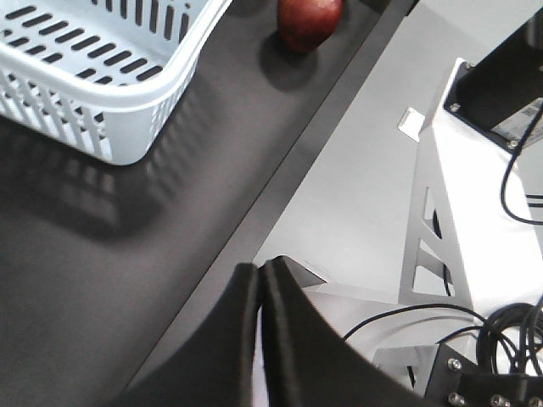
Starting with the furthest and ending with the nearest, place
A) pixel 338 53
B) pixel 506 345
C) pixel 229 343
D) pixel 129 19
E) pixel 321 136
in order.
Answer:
pixel 338 53, pixel 129 19, pixel 321 136, pixel 506 345, pixel 229 343

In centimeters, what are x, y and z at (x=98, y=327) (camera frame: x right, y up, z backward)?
(-13.0, -11.2, -33.7)

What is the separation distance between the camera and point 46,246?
1.159 feet

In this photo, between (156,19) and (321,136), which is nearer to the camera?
(321,136)

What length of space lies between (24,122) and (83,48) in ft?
0.41

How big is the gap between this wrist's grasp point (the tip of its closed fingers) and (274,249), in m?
1.09

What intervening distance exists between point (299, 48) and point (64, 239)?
1.093ft

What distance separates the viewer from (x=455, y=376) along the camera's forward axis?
311 millimetres

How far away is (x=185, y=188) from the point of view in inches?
16.09

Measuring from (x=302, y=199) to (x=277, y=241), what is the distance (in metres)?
0.14

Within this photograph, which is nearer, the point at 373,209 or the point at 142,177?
the point at 142,177

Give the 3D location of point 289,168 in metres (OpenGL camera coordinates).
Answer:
(0.024, 0.016, -0.367)

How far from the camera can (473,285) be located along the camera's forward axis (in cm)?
35.8

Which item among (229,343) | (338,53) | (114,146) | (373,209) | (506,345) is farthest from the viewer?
(373,209)

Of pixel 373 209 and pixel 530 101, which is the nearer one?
pixel 530 101

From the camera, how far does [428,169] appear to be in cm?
41.9

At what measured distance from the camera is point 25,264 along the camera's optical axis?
1.126 ft

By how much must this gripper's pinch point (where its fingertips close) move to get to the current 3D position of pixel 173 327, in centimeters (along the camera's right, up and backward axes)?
(-6.2, -6.7, -17.3)

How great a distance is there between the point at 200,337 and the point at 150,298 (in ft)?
0.98

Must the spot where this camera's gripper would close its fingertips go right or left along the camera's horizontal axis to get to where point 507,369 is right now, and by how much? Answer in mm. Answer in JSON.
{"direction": "right", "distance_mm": 181}

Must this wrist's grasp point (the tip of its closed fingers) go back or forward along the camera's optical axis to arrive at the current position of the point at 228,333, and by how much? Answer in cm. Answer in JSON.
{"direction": "back", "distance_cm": 4.0}

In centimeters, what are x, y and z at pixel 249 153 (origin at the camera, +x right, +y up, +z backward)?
(-1.4, 3.6, -44.7)

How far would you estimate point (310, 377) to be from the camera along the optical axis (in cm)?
6.6

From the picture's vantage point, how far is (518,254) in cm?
38.3

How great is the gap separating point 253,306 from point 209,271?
228mm

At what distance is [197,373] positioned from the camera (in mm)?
67

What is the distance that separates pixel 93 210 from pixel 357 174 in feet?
2.90
